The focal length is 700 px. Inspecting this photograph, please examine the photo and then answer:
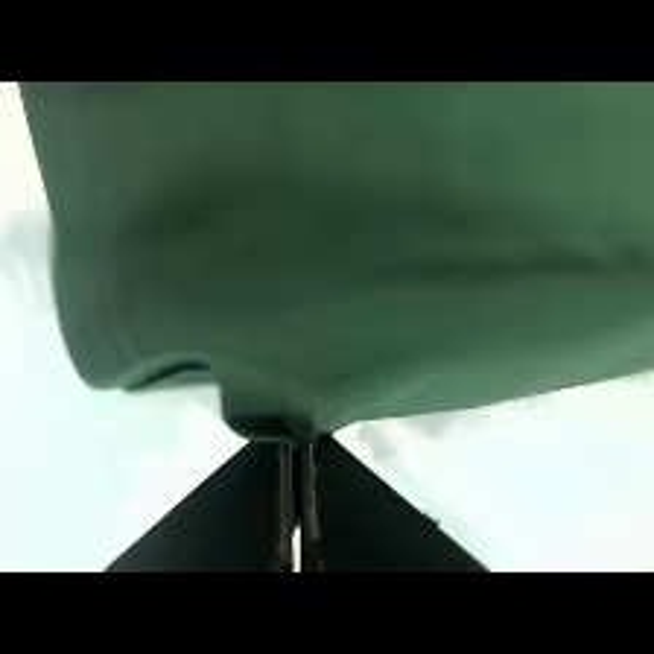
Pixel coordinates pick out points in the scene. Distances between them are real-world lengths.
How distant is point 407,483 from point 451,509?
0.040 m

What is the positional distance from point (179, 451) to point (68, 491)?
0.041m

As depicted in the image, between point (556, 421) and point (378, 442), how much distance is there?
11.6cm

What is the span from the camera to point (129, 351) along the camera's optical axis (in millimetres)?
243

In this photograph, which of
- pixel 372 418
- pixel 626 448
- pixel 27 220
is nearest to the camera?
pixel 27 220

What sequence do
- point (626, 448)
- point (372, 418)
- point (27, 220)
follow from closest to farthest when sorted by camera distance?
point (27, 220), point (372, 418), point (626, 448)

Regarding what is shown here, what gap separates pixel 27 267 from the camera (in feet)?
0.673

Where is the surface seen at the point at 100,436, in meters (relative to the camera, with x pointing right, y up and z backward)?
(-0.070, -0.034, -0.240)

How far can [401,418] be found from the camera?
311 mm

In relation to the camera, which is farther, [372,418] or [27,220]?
[372,418]

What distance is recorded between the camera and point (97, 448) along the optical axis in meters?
0.241

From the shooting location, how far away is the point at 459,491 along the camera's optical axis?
0.352 m

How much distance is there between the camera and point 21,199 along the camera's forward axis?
19.7 centimetres

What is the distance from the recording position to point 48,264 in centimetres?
20.9

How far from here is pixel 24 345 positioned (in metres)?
0.214

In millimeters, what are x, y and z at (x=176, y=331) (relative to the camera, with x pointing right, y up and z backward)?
(-46, 2, -251)

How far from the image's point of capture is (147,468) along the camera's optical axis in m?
0.254

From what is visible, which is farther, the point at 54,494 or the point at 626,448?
the point at 626,448

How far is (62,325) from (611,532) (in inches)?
14.74

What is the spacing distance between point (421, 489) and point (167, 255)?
0.173 m

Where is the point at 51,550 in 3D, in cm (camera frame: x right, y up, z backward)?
(-9.0, -7.5, -24.7)

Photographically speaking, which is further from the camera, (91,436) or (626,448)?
(626,448)

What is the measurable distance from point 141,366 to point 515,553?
10.37 inches
